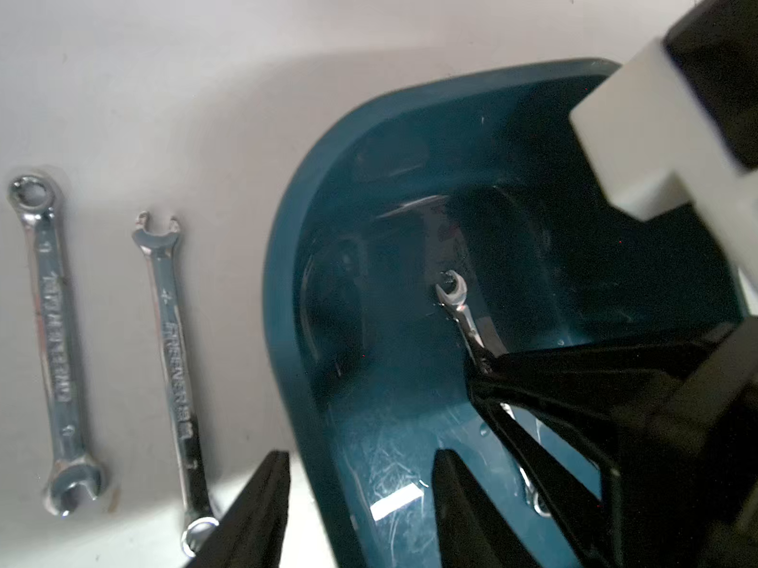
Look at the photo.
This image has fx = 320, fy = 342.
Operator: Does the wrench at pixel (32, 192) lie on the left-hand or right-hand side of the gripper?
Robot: From what I can see, left.
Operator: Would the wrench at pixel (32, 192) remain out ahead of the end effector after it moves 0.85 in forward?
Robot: yes
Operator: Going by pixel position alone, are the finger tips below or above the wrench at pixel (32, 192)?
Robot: In the photo, the finger tips are below the wrench at pixel (32, 192).
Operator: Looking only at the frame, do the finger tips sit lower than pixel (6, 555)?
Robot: No.
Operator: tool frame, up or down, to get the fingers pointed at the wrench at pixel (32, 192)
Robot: Shift up.
